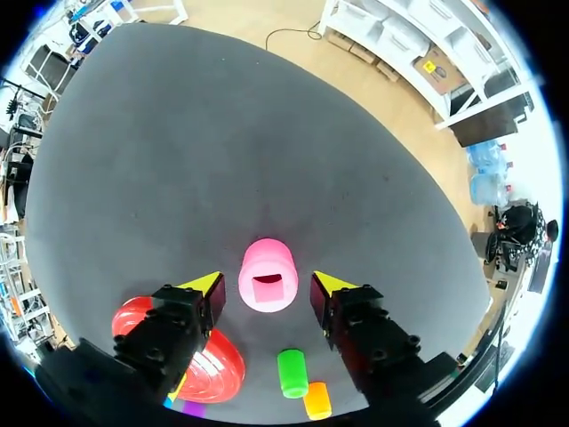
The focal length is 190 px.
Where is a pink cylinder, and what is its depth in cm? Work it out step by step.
Position in the image: (268, 276)
Edges: (239, 275), (297, 275)
Span in the image = 297 − 239 = 58 px
Physical span ≈ 3.2 cm
Depth = focal length × physical span / span in the image = 190 × 3.2 / 58 = 10.5 cm
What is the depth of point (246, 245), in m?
0.149
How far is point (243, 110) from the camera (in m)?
0.146
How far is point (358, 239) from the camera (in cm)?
15.1
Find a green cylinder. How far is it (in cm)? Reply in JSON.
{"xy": [293, 358], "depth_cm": 14.4}
